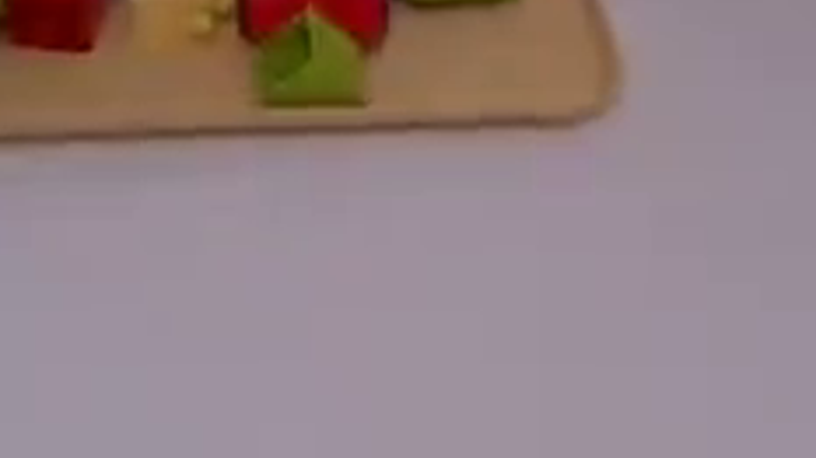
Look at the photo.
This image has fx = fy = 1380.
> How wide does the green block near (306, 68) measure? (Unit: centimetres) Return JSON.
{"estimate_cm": 4.2}
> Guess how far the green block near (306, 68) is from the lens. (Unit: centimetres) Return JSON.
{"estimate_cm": 54.0}
